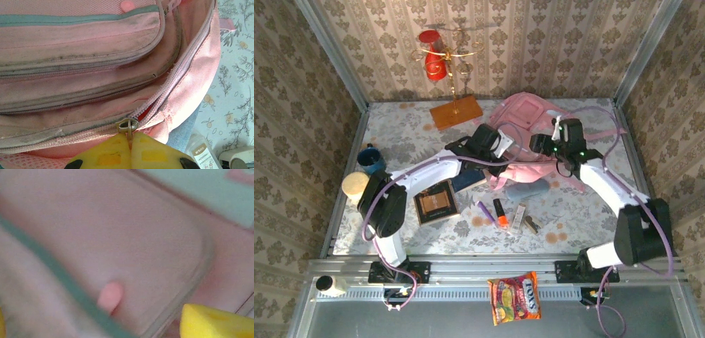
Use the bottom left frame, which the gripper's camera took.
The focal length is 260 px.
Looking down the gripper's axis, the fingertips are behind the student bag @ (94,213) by 0.13 m.
